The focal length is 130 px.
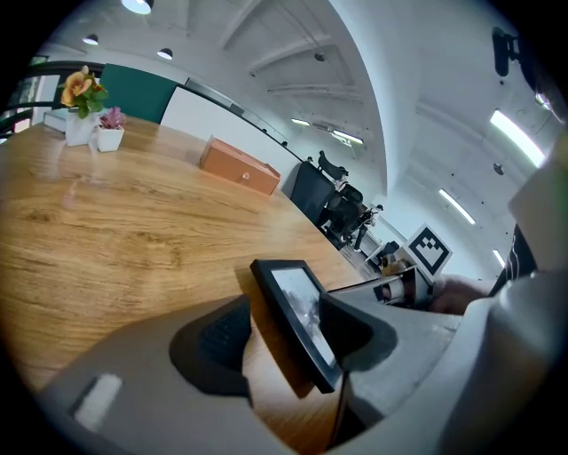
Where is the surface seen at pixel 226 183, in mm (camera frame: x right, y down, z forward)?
(-158, -121, 326)

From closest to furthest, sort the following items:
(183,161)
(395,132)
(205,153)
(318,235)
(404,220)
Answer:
(183,161), (205,153), (318,235), (395,132), (404,220)

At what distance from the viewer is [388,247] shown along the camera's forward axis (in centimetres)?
364.9

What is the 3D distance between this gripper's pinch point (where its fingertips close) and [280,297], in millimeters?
41

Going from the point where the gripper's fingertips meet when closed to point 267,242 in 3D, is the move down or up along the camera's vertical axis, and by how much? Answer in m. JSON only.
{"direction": "up", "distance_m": 0.030}

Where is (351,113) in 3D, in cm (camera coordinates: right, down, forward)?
(169.5, -301.8, 263.0)

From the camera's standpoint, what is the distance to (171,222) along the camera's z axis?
137 millimetres

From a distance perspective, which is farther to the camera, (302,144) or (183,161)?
(302,144)

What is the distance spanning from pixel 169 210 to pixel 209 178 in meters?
0.173

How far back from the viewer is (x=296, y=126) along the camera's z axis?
196.16 inches

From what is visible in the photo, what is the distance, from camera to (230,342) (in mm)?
61

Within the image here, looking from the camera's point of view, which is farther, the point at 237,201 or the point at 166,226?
the point at 237,201

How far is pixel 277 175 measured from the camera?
1.460 ft

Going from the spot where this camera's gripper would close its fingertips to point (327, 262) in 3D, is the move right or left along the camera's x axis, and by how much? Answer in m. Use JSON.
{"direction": "right", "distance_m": 0.093}

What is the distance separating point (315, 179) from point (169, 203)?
1.190 m

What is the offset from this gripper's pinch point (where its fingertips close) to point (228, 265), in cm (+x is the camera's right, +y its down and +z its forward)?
(-7.7, -1.1, 4.0)

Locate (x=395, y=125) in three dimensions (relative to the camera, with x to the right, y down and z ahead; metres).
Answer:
(1.724, -1.645, 1.450)

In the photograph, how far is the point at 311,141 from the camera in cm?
473.4

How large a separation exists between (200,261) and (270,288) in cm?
8.2

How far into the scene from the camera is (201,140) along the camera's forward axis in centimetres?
54.5

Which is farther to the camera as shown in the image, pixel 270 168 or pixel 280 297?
pixel 270 168

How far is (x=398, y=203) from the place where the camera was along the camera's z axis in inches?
135.18

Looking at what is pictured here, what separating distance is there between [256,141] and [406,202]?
4.632 metres

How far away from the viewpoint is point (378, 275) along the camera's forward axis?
11.352 feet

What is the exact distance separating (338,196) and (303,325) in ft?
5.668

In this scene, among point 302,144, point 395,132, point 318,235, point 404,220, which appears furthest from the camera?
point 302,144

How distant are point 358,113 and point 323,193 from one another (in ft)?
10.179
